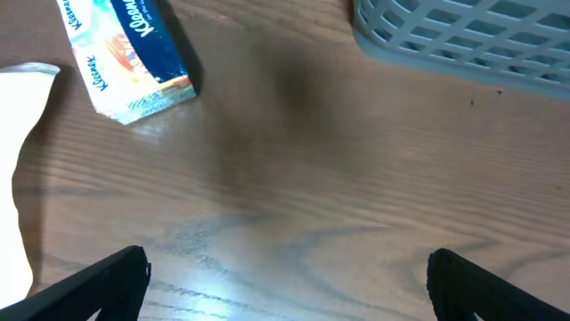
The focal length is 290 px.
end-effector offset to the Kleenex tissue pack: Left by 5 inches, up by 2 inches, forward by 6 inches.
